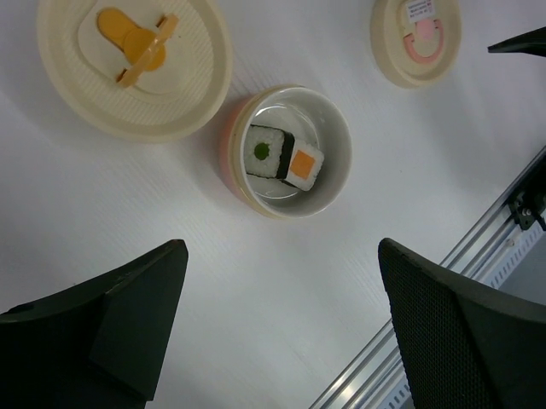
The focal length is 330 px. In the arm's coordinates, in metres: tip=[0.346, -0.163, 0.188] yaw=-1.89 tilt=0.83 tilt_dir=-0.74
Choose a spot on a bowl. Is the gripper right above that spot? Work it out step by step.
Bowl: pixel (337, 136)
Where the gripper would land: (205, 203)
Gap right in the picture ≈ 0.114 m
Gap up in the picture ≈ 0.060 m
Picture right, in the arm's axes = (cos(yaw), sin(yaw)) = (cos(-1.89), sin(-1.89)) = (-0.314, -0.949)
Picture up, in the arm's axes = (-sin(yaw), cos(yaw)) = (0.949, -0.314)
Move = gap right × picture right + gap up × picture up = 0.114 × (-0.314, -0.949) + 0.060 × (0.949, -0.314) = (0.021, -0.127) m
Goal = tip + move = (0.346, -0.163) + (0.021, -0.127) = (0.367, -0.290) m
Distance to move = √(0.021² + (-0.127)²) = 0.129 m
Lined up (within 0.02 m)? 0.129 ≥ 0.02, so no
